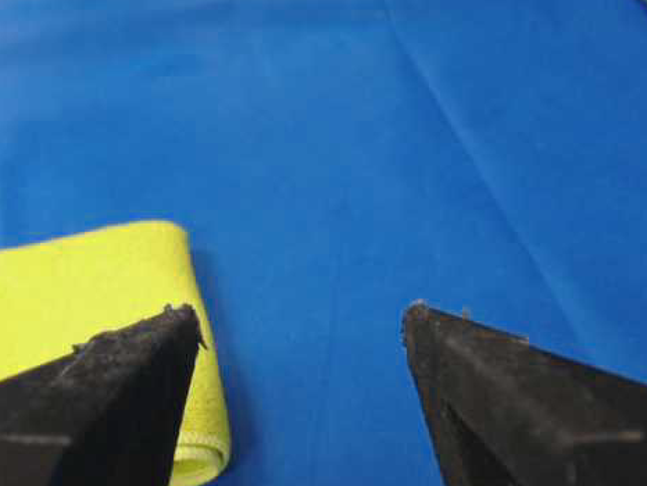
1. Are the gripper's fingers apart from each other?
Yes, they're apart.
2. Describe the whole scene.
Two dark gripper fingers with worn, ragged tips reach in from the lower left and lower right. Behind the left one is a folded yellow cloth, lying on a blue fabric surface. A crease runs diagonally through the blue fabric on the right side.
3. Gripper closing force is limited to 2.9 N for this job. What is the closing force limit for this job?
2.9 N
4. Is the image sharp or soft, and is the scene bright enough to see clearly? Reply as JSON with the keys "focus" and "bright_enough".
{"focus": "soft", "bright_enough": true}
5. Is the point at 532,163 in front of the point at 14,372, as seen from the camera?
no
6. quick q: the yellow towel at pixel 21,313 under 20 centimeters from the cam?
no
